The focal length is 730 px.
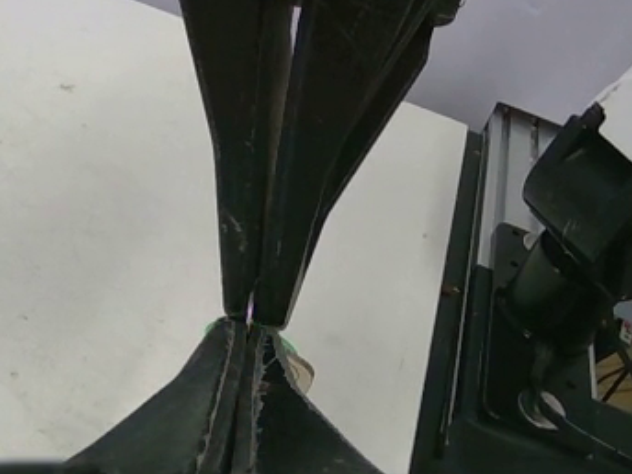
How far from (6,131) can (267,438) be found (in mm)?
468

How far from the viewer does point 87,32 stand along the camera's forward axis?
62.7cm

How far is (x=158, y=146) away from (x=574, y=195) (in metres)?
0.289

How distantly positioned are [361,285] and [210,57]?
1.192 feet

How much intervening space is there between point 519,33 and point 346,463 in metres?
0.673

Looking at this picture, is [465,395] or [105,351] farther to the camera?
[465,395]

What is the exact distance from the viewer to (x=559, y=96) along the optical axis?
71.4cm

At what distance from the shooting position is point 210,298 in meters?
0.431

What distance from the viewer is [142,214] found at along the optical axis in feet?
1.538

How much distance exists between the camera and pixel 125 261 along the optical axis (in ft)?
1.419

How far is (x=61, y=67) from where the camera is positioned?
0.572m

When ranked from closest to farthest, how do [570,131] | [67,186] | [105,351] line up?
[105,351]
[570,131]
[67,186]

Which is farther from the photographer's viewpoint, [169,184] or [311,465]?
[169,184]

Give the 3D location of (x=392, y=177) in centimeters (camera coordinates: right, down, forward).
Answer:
(6.0, -4.8, 58.8)

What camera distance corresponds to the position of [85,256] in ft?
1.400

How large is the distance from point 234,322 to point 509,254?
0.427 m

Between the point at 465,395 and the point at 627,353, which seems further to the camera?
the point at 627,353

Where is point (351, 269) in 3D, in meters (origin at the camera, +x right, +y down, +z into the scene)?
(0.024, 0.022, 0.490)

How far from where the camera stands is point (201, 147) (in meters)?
0.544

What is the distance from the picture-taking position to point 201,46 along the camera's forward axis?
0.123 meters

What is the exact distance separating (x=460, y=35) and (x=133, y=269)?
42.2cm

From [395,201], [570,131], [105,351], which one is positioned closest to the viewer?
[105,351]

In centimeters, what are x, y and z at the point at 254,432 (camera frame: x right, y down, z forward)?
(-0.8, 2.4, 8.8)
